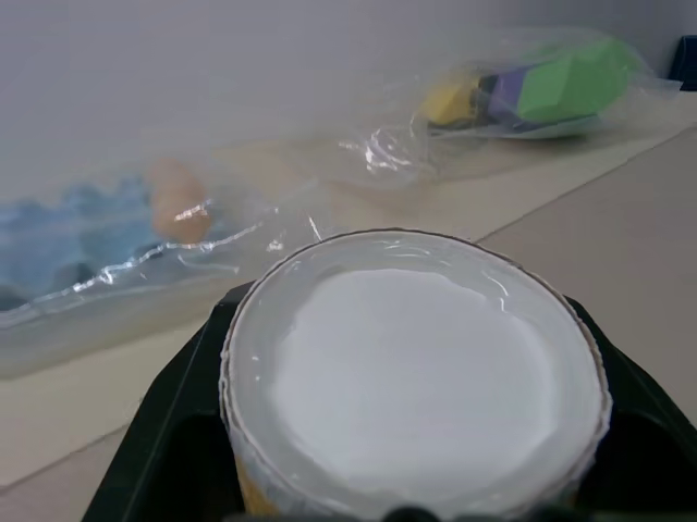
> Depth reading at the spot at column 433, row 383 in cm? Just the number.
6.1
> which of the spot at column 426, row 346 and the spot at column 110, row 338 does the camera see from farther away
spot at column 110, row 338
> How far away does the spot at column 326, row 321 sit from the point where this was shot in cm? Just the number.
6.7
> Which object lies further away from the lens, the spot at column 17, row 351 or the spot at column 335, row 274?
spot at column 17, row 351
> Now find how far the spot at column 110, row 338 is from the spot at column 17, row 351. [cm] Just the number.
4.5
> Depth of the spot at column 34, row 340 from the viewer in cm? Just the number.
22.7
